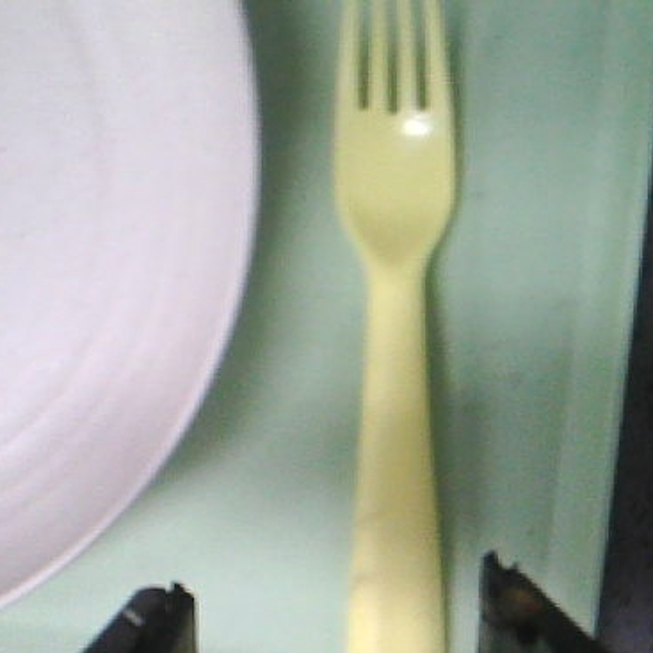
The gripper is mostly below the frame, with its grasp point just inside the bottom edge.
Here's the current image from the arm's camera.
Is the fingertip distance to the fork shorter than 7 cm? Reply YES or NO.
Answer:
NO.
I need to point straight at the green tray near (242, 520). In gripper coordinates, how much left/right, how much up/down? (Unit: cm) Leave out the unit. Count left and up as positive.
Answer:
[2.1, -2.9]
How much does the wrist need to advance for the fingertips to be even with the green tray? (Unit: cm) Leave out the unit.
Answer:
8.9
